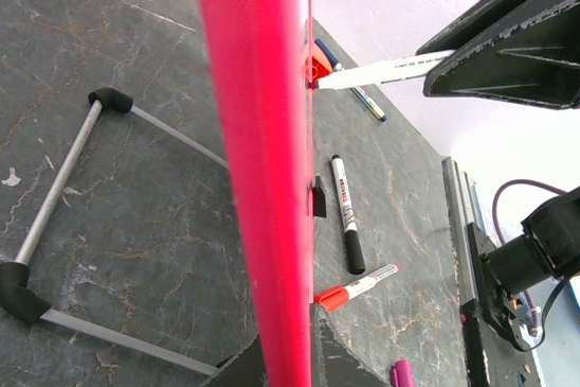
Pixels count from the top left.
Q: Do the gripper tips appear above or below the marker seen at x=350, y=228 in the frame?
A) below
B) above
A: A
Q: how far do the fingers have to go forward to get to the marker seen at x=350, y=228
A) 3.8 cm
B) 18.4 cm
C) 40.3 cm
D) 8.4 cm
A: B
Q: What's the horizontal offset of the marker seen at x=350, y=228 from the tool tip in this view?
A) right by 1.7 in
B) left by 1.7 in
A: A
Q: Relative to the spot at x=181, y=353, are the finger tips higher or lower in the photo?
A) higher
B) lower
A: A
